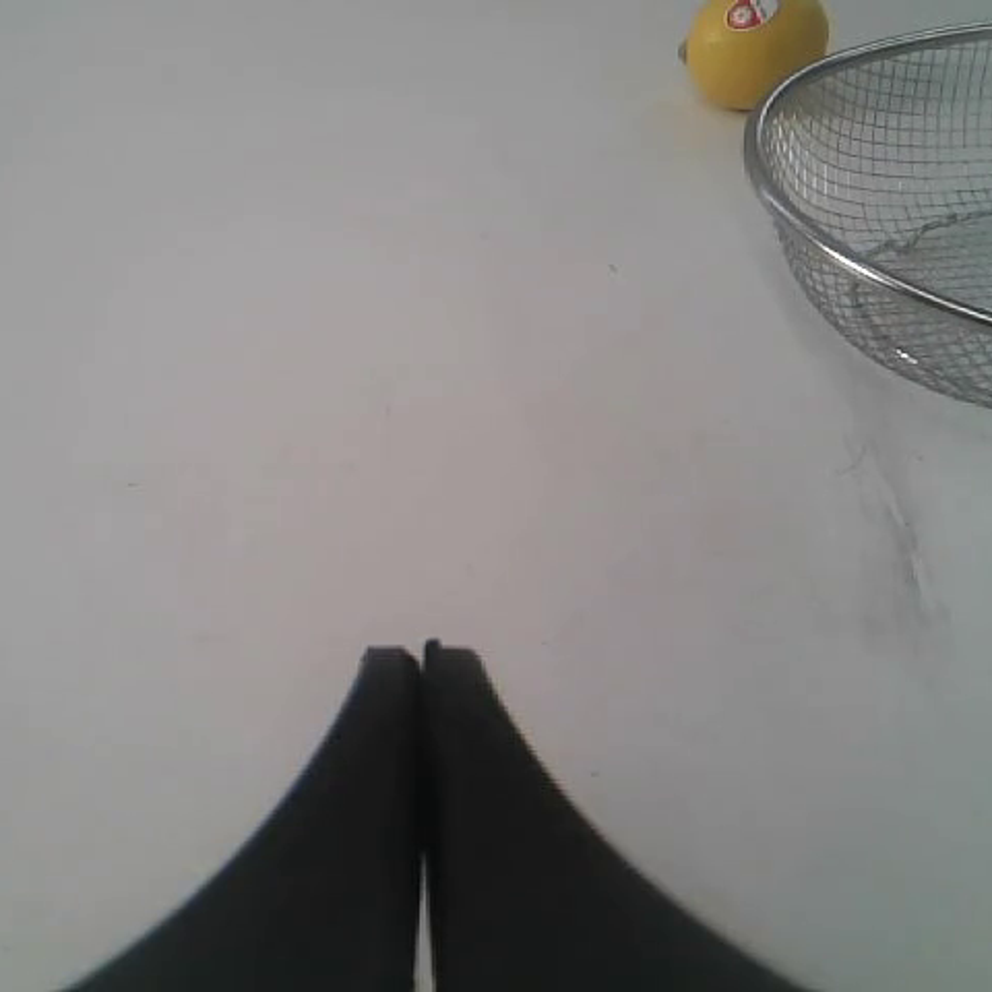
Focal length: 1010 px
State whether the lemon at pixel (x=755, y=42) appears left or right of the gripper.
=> right
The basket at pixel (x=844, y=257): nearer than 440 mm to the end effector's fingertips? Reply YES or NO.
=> YES
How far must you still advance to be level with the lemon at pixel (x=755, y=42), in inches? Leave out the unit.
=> 15.3
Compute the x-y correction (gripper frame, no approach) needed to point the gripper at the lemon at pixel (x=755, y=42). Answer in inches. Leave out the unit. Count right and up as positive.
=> 6.0, 3.2
